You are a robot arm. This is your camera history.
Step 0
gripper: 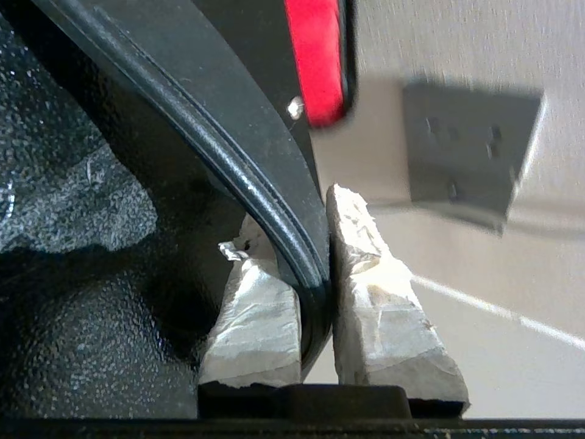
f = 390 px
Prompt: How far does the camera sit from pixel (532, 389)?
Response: 19.9 inches, roughly.

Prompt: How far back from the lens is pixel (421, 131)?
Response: Estimated at 12.2 inches.

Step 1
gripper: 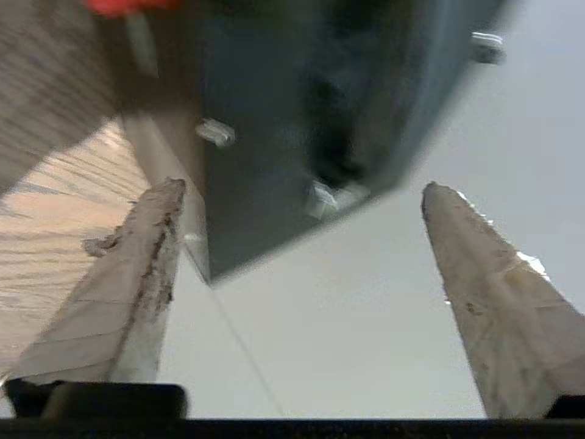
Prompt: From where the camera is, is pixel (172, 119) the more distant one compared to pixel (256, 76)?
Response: Yep.

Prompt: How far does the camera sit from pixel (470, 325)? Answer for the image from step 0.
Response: About 22.1 inches.

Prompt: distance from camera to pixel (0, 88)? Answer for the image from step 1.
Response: I'd say 8.9 inches.

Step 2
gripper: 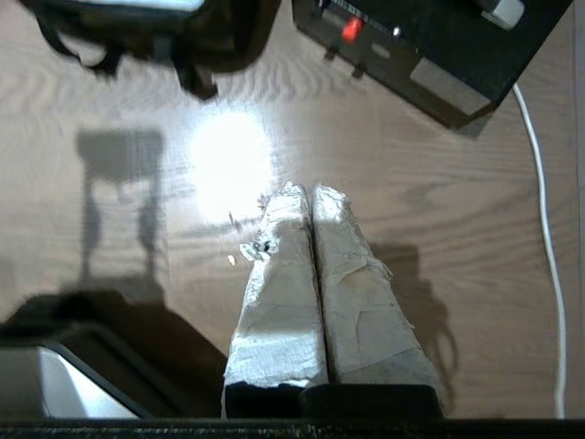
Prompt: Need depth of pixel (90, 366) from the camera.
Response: I'd estimate 13.6 inches.

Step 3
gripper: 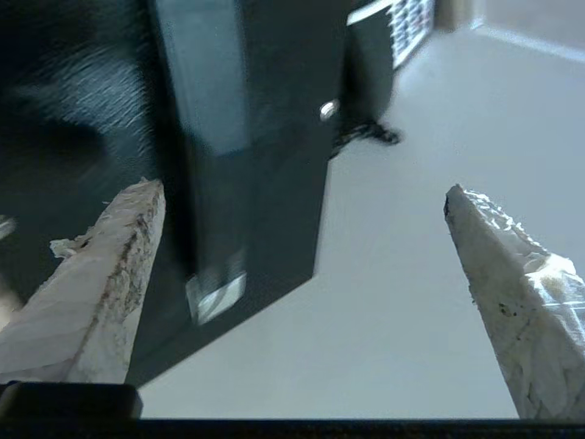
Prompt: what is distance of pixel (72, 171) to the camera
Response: Close to 4.9 inches.

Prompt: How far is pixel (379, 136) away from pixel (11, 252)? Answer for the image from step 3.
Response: 13.7 inches or so.

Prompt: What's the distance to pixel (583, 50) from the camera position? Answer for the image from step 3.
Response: It's roughly 14.6 inches from the lens.

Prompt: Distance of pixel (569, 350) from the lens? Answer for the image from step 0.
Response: Roughly 20.0 inches.

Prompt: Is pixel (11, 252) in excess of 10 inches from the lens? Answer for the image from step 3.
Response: Nope.

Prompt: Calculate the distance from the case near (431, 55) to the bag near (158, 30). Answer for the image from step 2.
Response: Around 12.3 inches.

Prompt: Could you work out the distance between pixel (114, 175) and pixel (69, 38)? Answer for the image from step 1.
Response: ~5.1 inches

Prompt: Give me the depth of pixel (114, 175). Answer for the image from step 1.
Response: 13.3 inches from the camera.

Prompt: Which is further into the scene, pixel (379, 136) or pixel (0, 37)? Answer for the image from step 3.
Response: Pixel (379, 136), by depth.

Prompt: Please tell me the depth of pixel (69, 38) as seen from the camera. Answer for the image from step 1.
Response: I'd say 9.0 inches.

